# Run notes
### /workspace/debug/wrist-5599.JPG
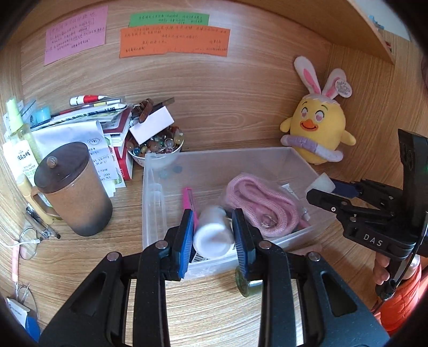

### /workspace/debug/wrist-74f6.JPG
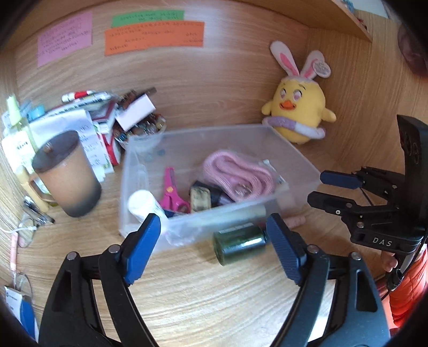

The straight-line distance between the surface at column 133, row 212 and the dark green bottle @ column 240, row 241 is 11.5 cm.
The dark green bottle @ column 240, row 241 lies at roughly 16.4 cm from the camera.
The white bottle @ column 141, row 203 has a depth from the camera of 14.8 cm.
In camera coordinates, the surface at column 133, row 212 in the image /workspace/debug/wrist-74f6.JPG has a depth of 14.2 cm.
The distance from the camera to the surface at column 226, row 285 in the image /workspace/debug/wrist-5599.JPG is 16.5 cm.
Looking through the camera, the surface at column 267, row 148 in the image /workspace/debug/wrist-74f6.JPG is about 31.6 cm away.
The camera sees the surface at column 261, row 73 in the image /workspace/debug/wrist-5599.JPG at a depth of 31.5 cm.
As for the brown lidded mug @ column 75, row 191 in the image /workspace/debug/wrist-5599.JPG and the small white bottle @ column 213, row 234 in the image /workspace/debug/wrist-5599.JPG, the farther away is the brown lidded mug.
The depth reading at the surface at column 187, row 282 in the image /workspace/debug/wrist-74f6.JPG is 15.7 cm.
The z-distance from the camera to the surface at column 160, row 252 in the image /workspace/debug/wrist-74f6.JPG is 18.0 cm.
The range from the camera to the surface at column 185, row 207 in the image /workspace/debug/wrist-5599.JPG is 23.7 cm.
